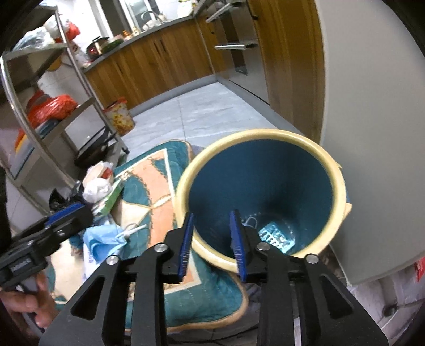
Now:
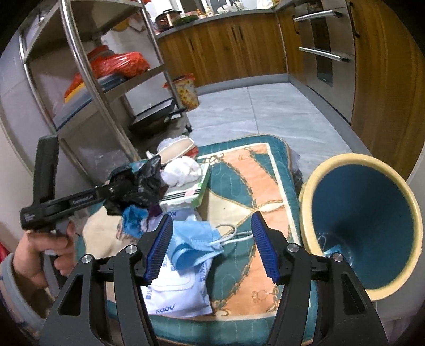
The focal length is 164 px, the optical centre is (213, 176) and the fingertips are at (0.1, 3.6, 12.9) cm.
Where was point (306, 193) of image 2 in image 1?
[181, 184]
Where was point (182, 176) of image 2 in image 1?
[93, 195]
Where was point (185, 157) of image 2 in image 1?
[96, 179]
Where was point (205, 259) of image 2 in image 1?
[114, 250]
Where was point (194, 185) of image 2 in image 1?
[104, 198]
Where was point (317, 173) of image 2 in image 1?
[195, 163]
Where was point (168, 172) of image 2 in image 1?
[86, 194]
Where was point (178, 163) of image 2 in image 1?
[90, 185]
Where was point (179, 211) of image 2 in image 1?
[100, 220]
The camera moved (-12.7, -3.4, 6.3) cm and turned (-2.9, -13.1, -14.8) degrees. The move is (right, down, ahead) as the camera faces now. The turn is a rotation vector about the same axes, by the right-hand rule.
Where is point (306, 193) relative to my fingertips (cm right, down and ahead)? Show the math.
Match in image 1: (181, 184)
Lens distortion: too large to triangulate
Depth by eye: about 21.1 cm
Right of the camera: about 13.7 cm
Down from the camera: about 2.6 cm
From the fingertips = (right, down, depth) - fingertips = (13.7, 2.6, 21.1) - (0.1, 3.6, 12.9) = (13.6, -1.0, 8.2) cm
If I closed now, would that point be between the fingertips? no
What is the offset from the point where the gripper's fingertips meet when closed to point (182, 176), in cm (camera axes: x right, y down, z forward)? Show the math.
Match in image 1: (93, 195)
Lens distortion: too large to triangulate
Depth by eye: about 26.0 cm
Right of the camera = (x - centre x) * depth / focal length = (182 - 213) * 26.0 / 164 = -4.9 cm
Down from the camera = (y - centre y) * depth / focal length = (176 - 176) * 26.0 / 164 = 0.0 cm
From the fingertips = (right, down, depth) - fingertips = (-4.9, 0.0, 26.0) - (0.1, 3.6, 12.9) = (-5.0, -3.6, 13.1) cm
If I closed now, would that point be between the fingertips? no
